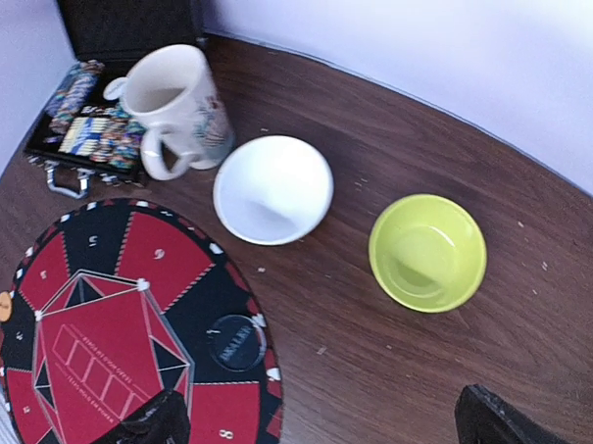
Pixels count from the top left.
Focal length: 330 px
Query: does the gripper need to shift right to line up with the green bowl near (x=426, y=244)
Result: Yes
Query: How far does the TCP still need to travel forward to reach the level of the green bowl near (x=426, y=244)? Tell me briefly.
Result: 24.5 centimetres ahead.
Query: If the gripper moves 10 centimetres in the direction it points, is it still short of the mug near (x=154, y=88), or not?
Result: Yes
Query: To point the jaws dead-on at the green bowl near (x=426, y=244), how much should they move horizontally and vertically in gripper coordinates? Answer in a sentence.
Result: Move 11.4 centimetres to the right and 5.9 centimetres down.
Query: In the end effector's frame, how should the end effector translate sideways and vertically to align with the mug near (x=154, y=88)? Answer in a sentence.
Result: To line the gripper up with the mug near (x=154, y=88) in its own frame, it should move 18.1 centimetres to the left and 10.8 centimetres up.
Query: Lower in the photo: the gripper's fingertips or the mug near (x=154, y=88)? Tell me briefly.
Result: In the photo, the gripper's fingertips appear lower than the mug near (x=154, y=88).
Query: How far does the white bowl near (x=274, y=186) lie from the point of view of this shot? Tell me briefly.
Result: Somewhere near 37.0 centimetres.
